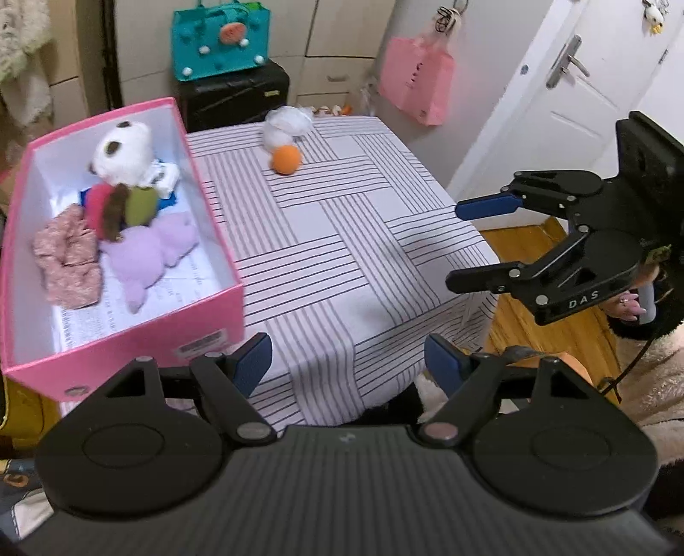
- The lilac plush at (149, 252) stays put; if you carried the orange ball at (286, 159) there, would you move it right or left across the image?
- Left
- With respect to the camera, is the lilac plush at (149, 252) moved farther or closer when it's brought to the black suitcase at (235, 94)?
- Farther
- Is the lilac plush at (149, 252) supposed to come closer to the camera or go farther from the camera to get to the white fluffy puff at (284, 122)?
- Farther
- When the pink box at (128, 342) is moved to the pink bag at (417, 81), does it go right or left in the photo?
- Right
